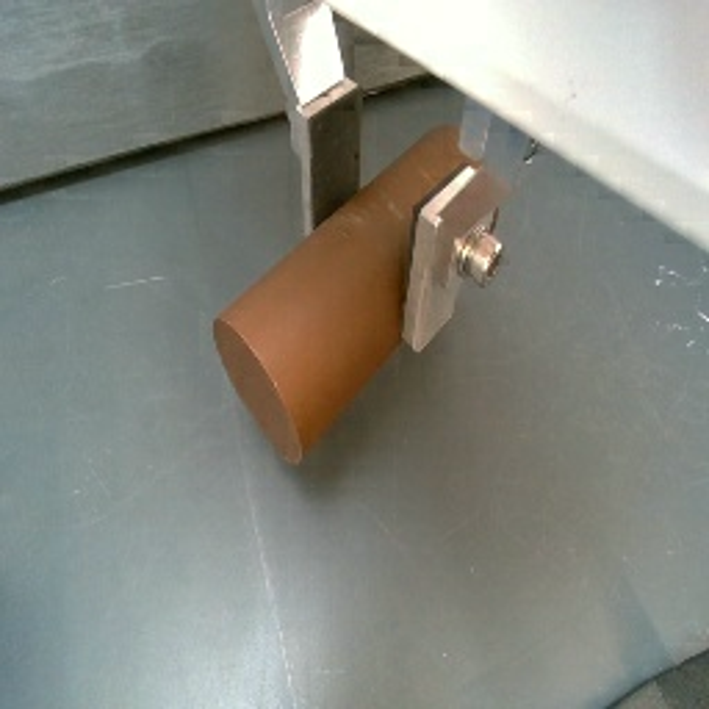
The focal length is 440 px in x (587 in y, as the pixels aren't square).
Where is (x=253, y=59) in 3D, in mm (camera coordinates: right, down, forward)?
(-52, -126, 242)

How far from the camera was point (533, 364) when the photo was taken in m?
0.183

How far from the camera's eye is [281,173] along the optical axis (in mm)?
238

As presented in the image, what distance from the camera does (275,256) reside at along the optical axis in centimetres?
21.0

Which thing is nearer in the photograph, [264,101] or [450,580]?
[450,580]

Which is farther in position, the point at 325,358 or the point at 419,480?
the point at 419,480

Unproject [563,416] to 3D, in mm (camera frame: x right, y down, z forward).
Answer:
(86, 18, 171)

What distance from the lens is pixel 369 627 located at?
0.451 ft

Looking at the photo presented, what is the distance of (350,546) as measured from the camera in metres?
0.148

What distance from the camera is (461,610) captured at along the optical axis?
0.140 m

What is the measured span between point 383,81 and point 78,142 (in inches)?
6.80

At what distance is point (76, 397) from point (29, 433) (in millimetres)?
19

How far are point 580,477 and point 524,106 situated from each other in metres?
0.124

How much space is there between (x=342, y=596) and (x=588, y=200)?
0.199 m

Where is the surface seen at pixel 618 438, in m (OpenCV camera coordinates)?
(0.106, 0.024, 0.167)

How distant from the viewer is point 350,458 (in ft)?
0.535

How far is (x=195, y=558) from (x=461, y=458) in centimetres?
9.9

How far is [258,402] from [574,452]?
11.9 centimetres

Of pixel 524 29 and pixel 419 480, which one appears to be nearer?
pixel 524 29

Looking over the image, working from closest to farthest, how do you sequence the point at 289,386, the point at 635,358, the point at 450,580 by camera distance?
the point at 289,386
the point at 450,580
the point at 635,358

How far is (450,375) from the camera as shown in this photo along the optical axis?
0.590ft

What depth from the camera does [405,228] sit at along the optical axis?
0.139 metres

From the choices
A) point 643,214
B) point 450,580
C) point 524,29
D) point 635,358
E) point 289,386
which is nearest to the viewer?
point 524,29
